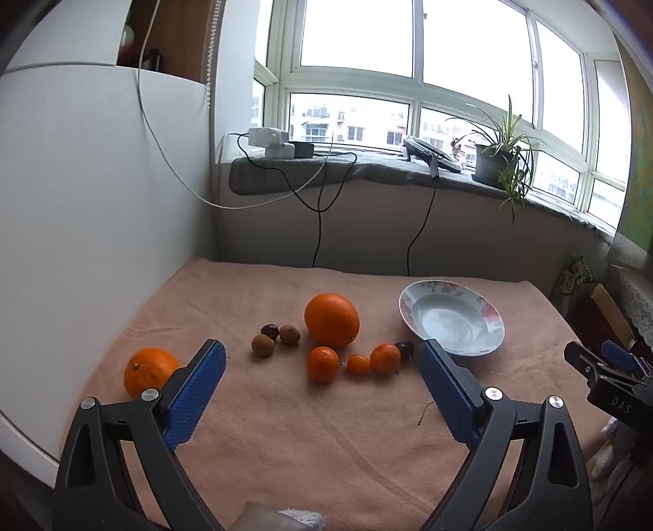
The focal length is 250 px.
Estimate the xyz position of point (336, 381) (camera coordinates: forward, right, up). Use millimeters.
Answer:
(269, 17, -126)

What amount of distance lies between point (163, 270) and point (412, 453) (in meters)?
0.469

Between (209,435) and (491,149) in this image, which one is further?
(491,149)

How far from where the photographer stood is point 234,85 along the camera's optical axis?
52.0cm

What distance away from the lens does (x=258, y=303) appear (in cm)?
38.7

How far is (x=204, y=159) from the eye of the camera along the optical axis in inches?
19.32

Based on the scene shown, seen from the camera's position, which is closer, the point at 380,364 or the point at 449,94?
the point at 380,364

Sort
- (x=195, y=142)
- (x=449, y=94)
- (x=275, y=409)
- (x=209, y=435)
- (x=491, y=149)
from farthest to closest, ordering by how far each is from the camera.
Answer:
(x=449, y=94), (x=491, y=149), (x=195, y=142), (x=275, y=409), (x=209, y=435)

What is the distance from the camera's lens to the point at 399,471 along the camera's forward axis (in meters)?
0.170

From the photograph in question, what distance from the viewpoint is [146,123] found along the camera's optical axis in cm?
26.9

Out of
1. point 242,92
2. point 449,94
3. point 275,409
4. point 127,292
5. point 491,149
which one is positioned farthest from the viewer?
point 449,94

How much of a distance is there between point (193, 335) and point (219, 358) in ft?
0.828

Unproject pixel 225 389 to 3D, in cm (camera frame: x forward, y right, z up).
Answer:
(24.6, -10.8, -13.2)

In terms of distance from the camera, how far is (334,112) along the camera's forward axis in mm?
1126

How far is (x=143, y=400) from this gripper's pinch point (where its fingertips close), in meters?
0.093

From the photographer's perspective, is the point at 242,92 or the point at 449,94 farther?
the point at 449,94

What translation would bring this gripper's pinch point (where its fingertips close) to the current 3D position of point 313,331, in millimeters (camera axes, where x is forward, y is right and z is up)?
(175, -10, -39)

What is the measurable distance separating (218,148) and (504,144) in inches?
30.00

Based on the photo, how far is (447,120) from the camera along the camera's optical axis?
106.3cm

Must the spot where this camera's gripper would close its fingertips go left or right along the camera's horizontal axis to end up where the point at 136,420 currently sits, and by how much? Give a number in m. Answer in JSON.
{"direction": "left", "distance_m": 0.055}

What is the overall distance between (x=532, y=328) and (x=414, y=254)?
0.346 meters

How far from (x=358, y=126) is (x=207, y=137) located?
948mm

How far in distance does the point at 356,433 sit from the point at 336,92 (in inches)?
52.95

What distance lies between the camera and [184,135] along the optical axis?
0.385 m

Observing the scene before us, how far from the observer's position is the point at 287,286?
1.416ft

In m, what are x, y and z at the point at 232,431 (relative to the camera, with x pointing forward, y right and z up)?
(0.201, -0.089, -0.159)

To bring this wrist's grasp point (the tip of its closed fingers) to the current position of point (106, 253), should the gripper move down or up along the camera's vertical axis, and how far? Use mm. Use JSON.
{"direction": "up", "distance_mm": 59}
